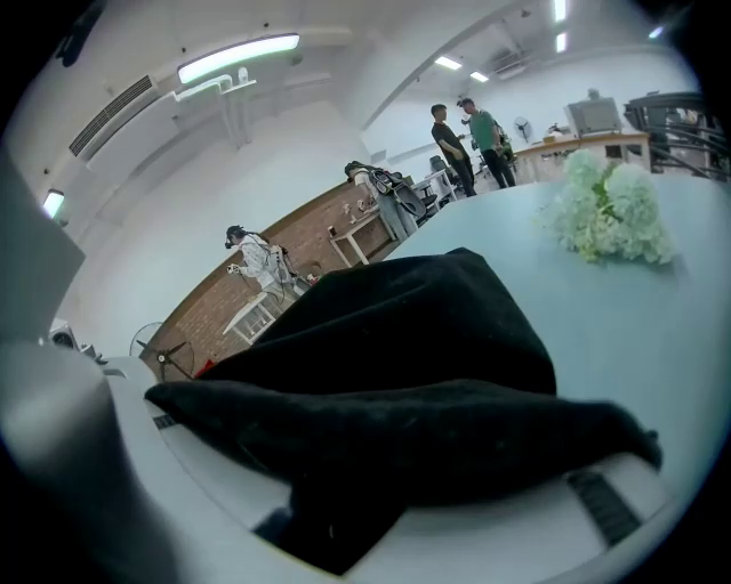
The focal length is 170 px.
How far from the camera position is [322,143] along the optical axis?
2.30 m

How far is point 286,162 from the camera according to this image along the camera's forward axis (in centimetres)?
214.4

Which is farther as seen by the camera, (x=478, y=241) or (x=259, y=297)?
(x=259, y=297)

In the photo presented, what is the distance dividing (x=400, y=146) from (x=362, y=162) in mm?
1066

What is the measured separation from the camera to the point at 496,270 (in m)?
0.19

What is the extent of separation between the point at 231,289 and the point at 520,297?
293.4 centimetres

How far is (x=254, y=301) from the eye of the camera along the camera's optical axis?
166.4 centimetres

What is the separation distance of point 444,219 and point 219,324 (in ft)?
10.09

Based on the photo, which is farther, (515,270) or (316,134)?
(316,134)

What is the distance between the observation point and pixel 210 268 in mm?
1958

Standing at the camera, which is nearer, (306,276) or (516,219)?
(516,219)

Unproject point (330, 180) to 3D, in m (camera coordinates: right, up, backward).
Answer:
(-0.575, 1.741, -2.500)

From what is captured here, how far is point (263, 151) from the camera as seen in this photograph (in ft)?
6.42

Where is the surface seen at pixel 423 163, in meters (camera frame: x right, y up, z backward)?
(1.314, 2.884, -3.377)

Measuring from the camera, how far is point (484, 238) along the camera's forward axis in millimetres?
267

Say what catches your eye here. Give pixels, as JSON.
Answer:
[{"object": "bag", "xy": [400, 331]}]

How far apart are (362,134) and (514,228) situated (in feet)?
11.72

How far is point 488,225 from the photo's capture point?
11.68 inches
